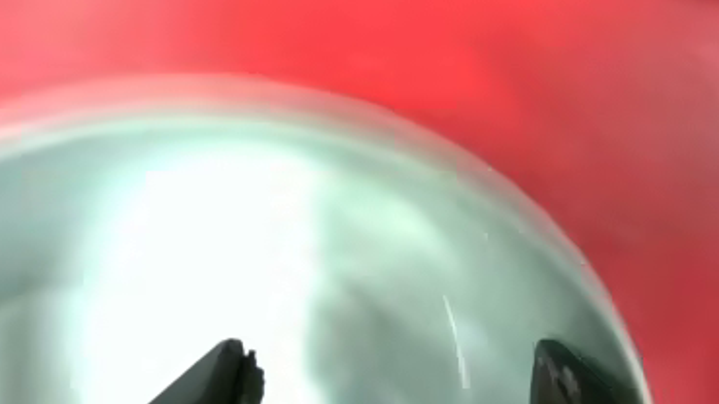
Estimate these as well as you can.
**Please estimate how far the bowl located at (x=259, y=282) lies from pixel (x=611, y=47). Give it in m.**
Roughly 0.085m in a straight line.

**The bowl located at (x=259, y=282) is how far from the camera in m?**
Depth: 0.125m.

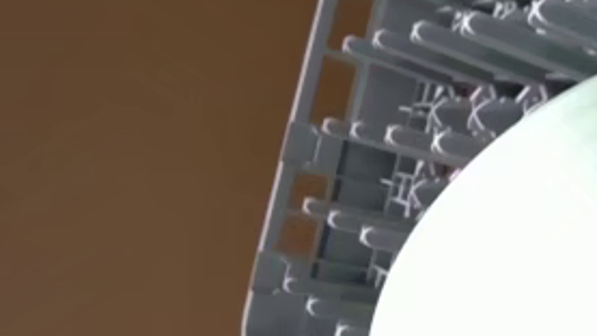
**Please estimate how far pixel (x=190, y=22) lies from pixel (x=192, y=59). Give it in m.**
Roughly 0.031m in a straight line.

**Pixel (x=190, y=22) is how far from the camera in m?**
Depth: 0.638m.

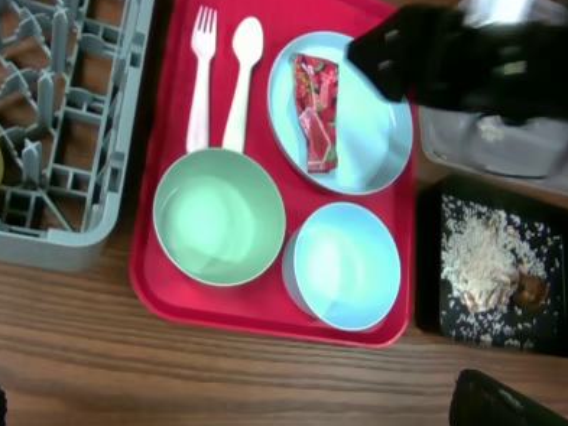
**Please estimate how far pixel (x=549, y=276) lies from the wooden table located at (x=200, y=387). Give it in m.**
Roughly 0.483m in a straight line.

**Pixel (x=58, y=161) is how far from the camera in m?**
Depth: 0.378m.

